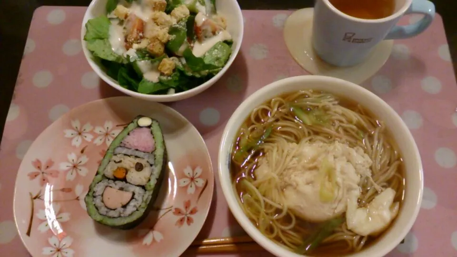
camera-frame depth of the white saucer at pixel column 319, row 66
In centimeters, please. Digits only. 53.1
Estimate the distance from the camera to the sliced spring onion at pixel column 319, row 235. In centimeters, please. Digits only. 43.1
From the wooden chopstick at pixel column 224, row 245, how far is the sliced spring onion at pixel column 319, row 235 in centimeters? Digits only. 8.3
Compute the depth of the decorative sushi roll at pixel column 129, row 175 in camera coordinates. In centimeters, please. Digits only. 48.1
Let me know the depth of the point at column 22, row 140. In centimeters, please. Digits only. 51.1
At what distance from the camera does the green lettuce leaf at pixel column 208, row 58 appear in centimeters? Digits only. 49.6
